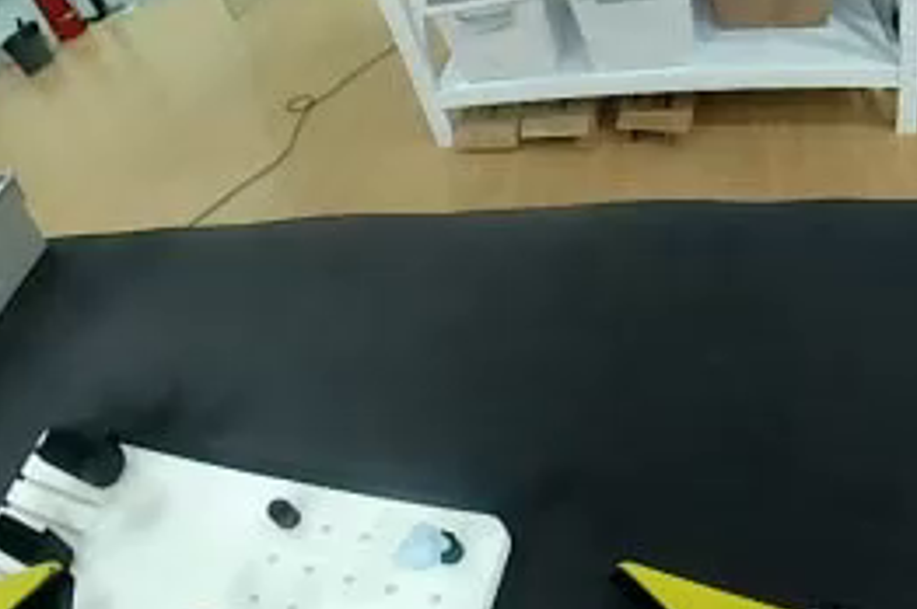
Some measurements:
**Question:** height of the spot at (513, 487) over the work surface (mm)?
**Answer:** 0 millimeters

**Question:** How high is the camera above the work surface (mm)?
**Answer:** 272 millimeters

